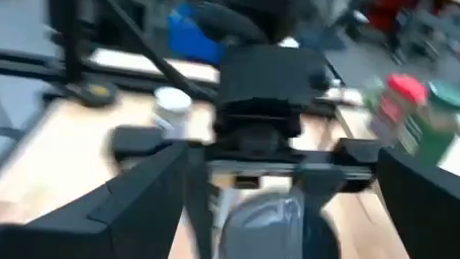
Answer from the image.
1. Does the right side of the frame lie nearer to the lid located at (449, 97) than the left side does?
yes
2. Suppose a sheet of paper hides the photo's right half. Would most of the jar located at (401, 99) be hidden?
yes
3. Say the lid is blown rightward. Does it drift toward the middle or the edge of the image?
the edge
